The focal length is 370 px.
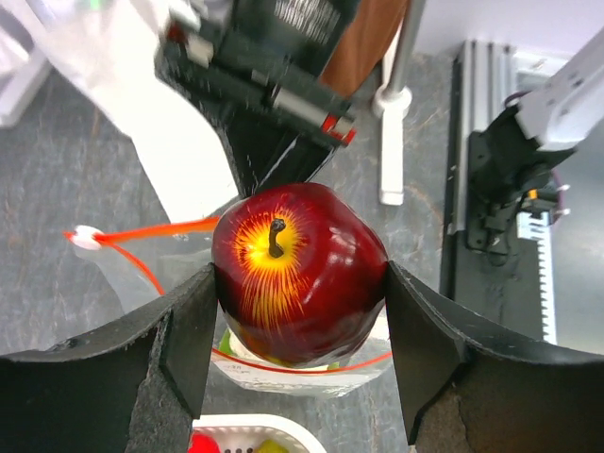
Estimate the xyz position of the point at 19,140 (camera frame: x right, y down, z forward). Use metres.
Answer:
(-0.433, -0.132, 0.550)

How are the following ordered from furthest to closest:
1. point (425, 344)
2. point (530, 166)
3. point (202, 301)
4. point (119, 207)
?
point (119, 207)
point (530, 166)
point (202, 301)
point (425, 344)

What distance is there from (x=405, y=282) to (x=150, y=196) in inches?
18.71

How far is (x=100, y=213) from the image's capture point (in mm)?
506

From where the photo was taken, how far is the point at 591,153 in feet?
1.883

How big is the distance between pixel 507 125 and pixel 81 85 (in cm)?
51.4

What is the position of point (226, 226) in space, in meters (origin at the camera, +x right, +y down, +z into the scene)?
(-0.030, 0.000, 0.140)

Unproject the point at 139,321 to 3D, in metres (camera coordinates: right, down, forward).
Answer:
(-0.041, 0.023, 0.090)

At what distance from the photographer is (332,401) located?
422 millimetres

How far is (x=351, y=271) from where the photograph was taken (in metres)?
0.126

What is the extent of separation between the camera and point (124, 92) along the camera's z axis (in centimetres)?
51.5

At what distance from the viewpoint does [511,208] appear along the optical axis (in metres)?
0.509

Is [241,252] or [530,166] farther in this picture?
[530,166]

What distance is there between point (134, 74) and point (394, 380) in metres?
0.542

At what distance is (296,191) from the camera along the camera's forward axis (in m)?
0.140

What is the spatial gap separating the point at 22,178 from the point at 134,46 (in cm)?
24.8

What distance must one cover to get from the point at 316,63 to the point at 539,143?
0.312 m

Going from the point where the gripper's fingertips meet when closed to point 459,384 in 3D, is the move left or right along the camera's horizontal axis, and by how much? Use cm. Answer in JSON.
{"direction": "right", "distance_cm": 3.3}

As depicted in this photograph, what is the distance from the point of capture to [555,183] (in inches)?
21.33

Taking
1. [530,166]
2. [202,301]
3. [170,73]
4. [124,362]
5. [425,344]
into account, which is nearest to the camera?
[124,362]

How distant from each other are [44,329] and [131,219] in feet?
0.549

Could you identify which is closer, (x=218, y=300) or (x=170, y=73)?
(x=218, y=300)

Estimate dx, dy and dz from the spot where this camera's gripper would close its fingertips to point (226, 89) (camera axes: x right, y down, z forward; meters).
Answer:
(-0.035, -0.082, 0.020)

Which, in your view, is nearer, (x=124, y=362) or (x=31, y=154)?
(x=124, y=362)

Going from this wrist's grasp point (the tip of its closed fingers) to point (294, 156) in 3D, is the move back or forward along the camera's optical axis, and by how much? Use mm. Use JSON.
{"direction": "forward", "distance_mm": 61}

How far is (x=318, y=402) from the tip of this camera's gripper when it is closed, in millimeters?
327

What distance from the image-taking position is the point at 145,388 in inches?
2.98
